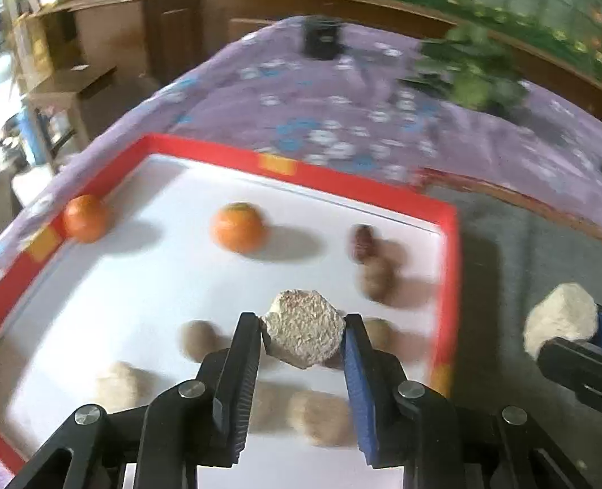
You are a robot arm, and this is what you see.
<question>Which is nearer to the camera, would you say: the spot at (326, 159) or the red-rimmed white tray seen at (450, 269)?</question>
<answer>The red-rimmed white tray seen at (450, 269).</answer>
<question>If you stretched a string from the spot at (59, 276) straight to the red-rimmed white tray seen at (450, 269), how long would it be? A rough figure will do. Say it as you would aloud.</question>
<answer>Twenty-six centimetres.</answer>
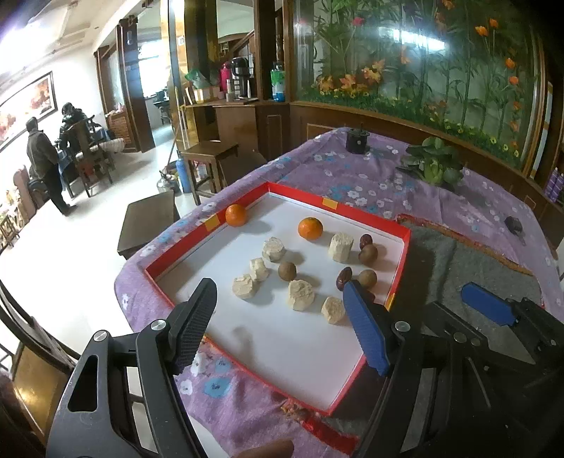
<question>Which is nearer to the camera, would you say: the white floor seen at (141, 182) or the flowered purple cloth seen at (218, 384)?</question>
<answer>The flowered purple cloth.</answer>
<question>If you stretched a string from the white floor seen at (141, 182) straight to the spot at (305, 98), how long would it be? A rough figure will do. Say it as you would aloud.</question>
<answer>One hundred ninety-eight centimetres.</answer>
